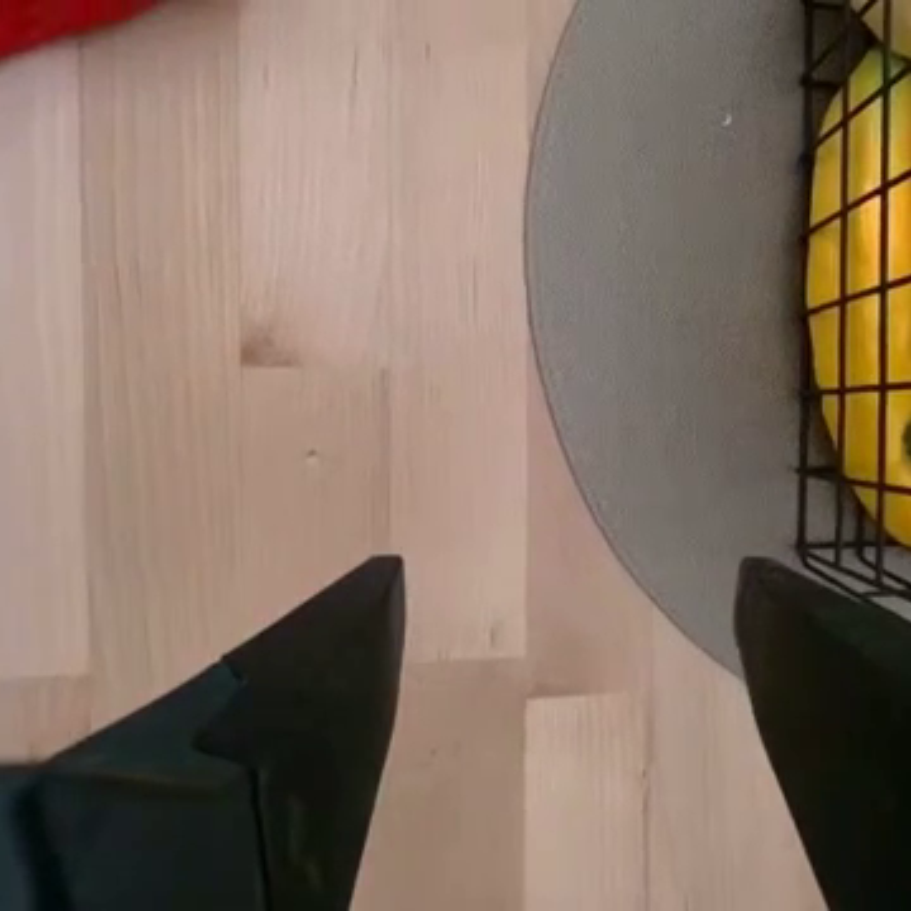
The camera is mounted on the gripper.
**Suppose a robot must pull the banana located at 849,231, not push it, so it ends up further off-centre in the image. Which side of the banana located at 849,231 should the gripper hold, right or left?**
right

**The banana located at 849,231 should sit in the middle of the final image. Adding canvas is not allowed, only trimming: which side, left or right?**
left

